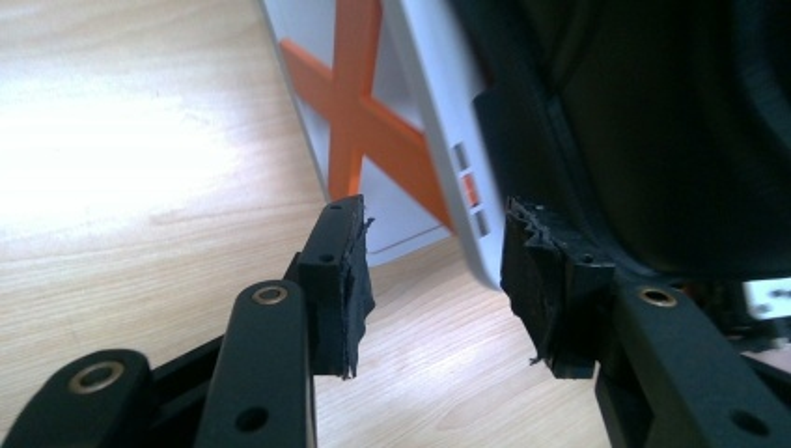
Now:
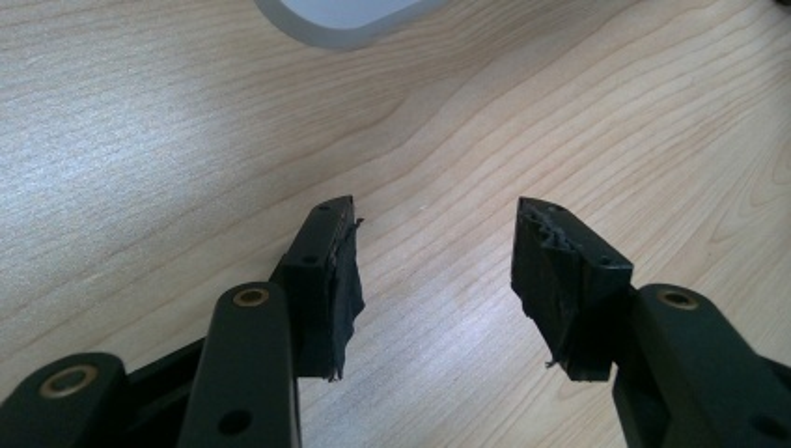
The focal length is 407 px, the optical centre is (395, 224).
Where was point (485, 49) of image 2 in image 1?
[432, 266]
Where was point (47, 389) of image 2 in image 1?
on the gripper
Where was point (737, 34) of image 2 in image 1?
hidden
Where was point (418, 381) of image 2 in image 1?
[372, 403]
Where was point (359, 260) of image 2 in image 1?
[359, 348]
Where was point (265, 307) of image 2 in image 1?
on the gripper
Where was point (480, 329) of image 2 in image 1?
[403, 387]
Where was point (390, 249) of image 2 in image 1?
[372, 346]
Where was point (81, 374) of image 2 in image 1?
on the gripper
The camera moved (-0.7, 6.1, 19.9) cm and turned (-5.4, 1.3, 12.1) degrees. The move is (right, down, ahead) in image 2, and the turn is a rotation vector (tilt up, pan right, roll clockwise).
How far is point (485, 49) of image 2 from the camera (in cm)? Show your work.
Same point in image 1: (432, 266)
Lens distortion: small
Without the rotation = (432, 266) rotated by (5.4, -1.3, -12.1) degrees = (427, 220)
Shift in y = 220 − 49 = 171 px
Pixels from centre = 220 − 224 = -4 px
Depth = (focal length × move down − pixels from centre × move ahead) ÷ shift = (407 × 6.1 − (-4) × 19.9) ÷ 171 = (2482.7 − (-79.6)) ÷ 171 = 2562.3 ÷ 171 = 15.0 cm
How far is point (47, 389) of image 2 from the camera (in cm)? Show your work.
Same point in image 1: it moves with the camera, so can't triangulate
Depth by eye ≈ 5.3 cm
